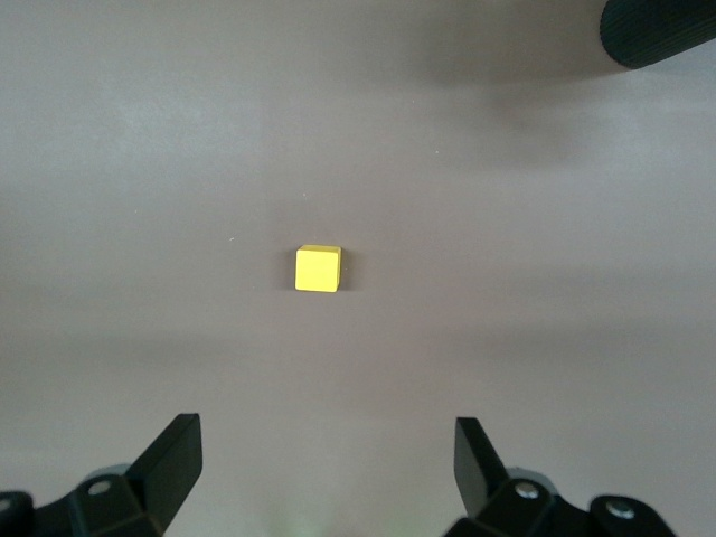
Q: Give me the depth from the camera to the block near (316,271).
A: It's about 20.3 inches away.
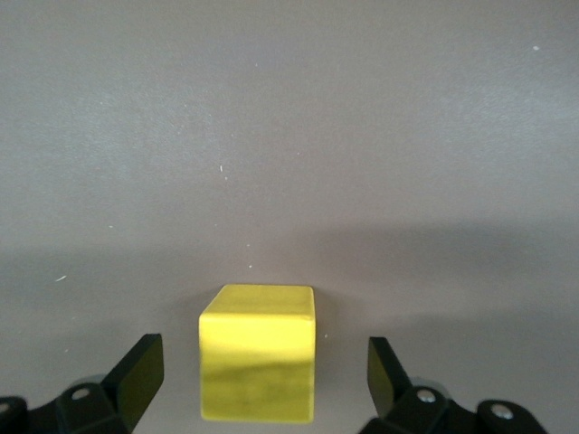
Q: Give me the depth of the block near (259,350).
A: It's about 5.8 inches away.
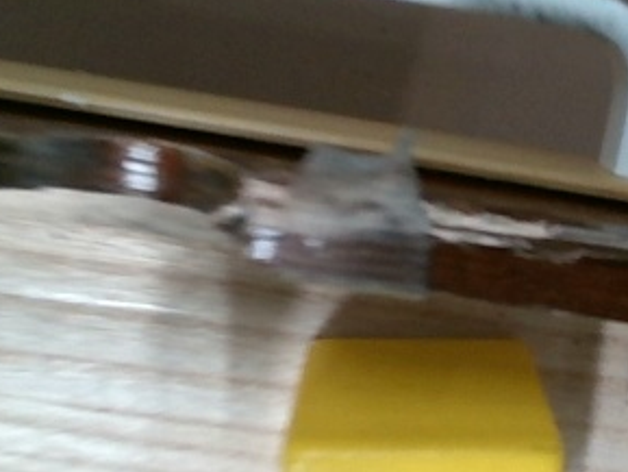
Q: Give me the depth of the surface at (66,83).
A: It's about 5.6 inches away.
